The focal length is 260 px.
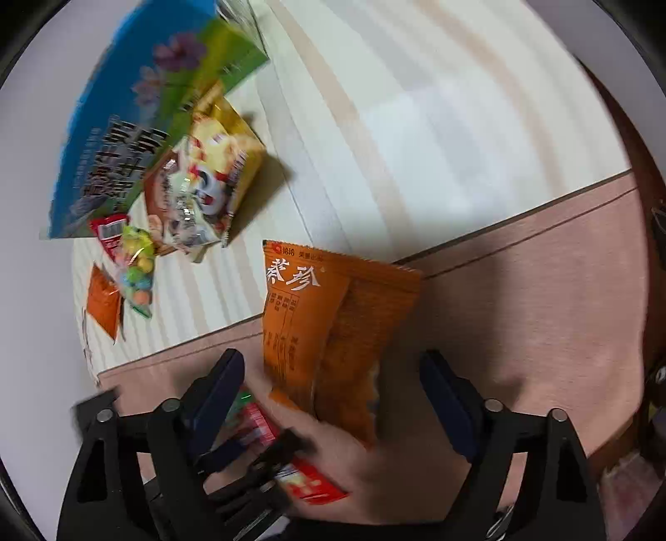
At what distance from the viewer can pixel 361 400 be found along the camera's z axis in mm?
116

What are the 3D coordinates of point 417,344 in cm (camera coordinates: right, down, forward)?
(4.2, 3.0, 11.7)

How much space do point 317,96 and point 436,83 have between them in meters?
0.068

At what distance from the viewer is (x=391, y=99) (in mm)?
103

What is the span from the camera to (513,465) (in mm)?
101

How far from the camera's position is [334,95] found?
11.6 cm

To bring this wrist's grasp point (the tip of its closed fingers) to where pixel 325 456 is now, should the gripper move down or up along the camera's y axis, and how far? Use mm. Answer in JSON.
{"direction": "down", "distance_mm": 85}

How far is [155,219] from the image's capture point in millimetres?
194

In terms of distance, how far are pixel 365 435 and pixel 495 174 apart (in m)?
0.144

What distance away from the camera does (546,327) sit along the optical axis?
0.300 ft

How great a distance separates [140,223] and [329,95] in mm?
237

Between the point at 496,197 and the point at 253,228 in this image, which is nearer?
the point at 496,197

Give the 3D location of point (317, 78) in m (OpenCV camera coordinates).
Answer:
(-0.008, -0.124, 0.119)

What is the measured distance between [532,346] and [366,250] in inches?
3.85

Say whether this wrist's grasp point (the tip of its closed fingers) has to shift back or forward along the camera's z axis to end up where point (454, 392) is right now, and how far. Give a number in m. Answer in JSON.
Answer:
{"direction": "back", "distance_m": 0.048}

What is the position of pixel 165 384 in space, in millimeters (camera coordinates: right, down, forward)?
(-185, 115, 228)

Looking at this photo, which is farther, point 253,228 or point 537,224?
point 253,228

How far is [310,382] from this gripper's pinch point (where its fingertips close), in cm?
2.0

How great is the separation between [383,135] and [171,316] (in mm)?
223

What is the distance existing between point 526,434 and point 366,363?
75 mm

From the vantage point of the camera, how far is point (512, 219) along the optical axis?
9.0 centimetres

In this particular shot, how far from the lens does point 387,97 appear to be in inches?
4.09

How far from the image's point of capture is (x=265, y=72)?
0.138 meters

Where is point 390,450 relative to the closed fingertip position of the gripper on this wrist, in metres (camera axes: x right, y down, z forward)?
(0.036, 0.066, 0.001)
